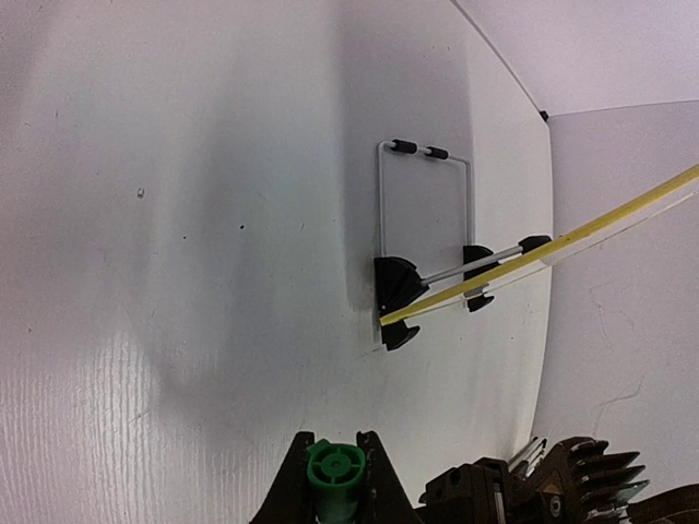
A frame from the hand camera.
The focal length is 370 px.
Please give distance of the spot at (107, 366) from the spot at (622, 260). Use a full sentence. -> A string stretched from the spot at (107, 366) to the spot at (622, 260) would measure 32.8 inches.
The spot at (583, 84) is how far from the camera? Use a full sentence. -> From where the picture was taken, the spot at (583, 84) is about 23.5 inches away.
Find the distance between the spot at (622, 260) and the camera. Use a full sentence. -> From the look of it, the spot at (622, 260) is 24.2 inches from the camera.
please estimate depth for the spot at (107, 366)
Use a full sentence. -> The spot at (107, 366) appears at a camera distance of 6.3 inches.
How far apart, point to point, are the spot at (173, 162) and the spot at (407, 243)? Use a full sentence. -> A string stretched from the spot at (173, 162) to the spot at (407, 243) would measure 8.4 inches.
please estimate depth for the spot at (173, 162)
Use a full sentence. -> The distance from the camera to the spot at (173, 162) is 7.3 inches.
Please tell me whether the spot at (640, 343) or the spot at (407, 243) is farther from the camera. Use a full sentence. -> Between the spot at (640, 343) and the spot at (407, 243), the object deeper in the scene is the spot at (640, 343).
